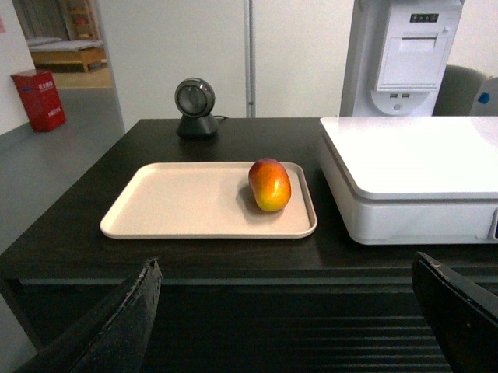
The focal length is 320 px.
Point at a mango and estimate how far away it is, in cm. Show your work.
Pixel: (268, 178)
Edge pixels: (252, 190), (289, 178)
Span in the image = √((289 − 252)² + (190 − 178)²) = 39 px
True span ≈ 5.7 cm
Depth = focal length × true span ÷ span in the image = 320 × 5.7 ÷ 39 = 46.8 cm
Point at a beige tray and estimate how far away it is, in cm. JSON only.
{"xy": [203, 200], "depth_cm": 50.3}
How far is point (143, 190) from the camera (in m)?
0.534
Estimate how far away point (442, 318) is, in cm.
8.5
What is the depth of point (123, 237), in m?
0.424
